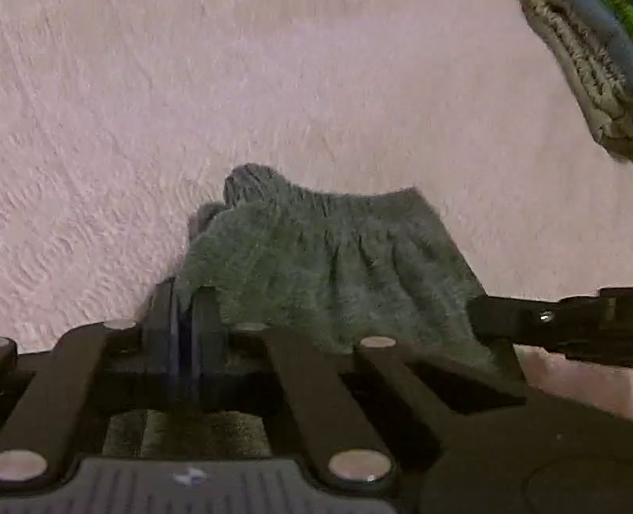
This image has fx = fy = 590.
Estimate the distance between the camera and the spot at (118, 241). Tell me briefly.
Around 0.211 metres.
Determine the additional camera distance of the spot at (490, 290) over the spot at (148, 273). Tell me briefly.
The gap is 0.114 metres.
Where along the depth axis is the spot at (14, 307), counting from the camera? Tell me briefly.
Somewhere near 0.176 metres.
